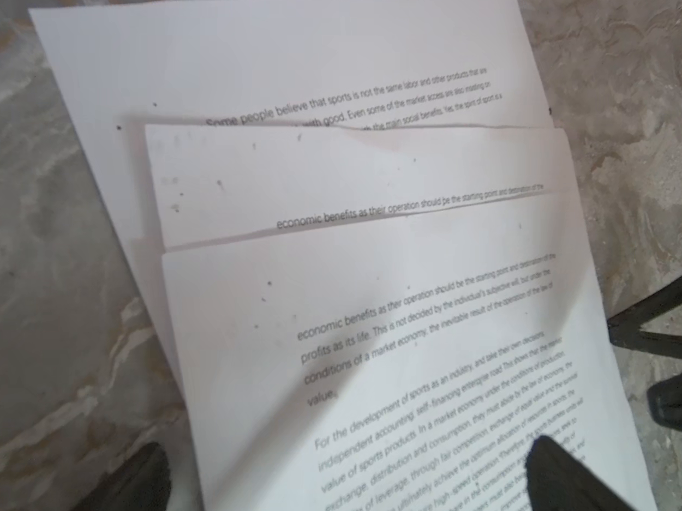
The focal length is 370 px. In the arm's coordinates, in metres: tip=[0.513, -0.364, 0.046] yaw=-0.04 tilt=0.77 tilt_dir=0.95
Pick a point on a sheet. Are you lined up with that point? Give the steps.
Sheet: at (387, 348)
Spot straight below the gripper: (302, 433)
Error right in the picture ≈ 0.033 m
Error up in the picture ≈ 0.023 m
Picture right, in the arm's axes = (cos(yaw), sin(yaw)) = (cos(-0.04), sin(-0.04)) = (0.999, -0.040)
Picture up, in the arm's axes = (-sin(yaw), cos(yaw)) = (0.040, 0.999)
Move = error right × picture right + error up × picture up = 0.033 × (0.999, -0.040) + 0.023 × (0.040, 0.999) = (0.034, 0.022) m
Goal = tip + move = (0.513, -0.364) + (0.034, 0.022) = (0.547, -0.342) m
Length of the move = √(0.034² + 0.022²) = 0.040 m
Lined up (within 0.02 m)? 0.040 ≥ 0.02, so no
